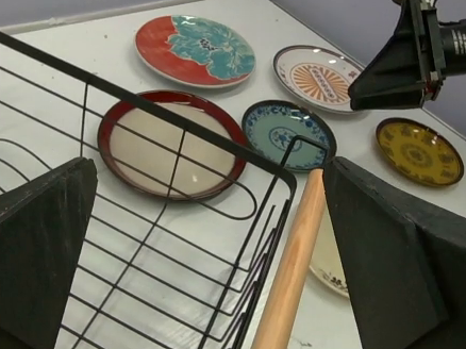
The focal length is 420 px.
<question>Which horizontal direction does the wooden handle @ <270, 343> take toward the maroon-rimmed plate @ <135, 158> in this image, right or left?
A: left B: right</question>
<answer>A: left</answer>
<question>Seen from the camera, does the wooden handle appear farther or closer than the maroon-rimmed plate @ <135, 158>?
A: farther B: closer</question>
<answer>B: closer</answer>
